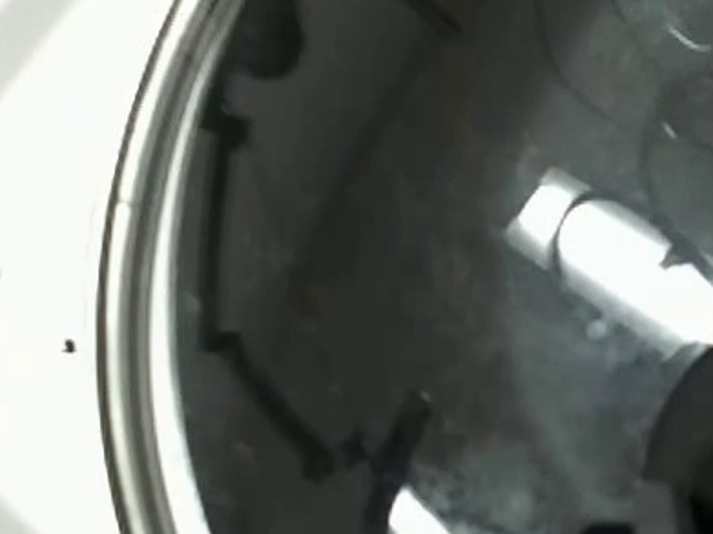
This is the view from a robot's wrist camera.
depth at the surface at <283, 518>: 10 in
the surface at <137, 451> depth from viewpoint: 9 in
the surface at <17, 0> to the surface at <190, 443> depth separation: 4 in
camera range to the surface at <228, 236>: 9 in
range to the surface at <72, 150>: 14 in
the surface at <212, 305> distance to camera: 9 in
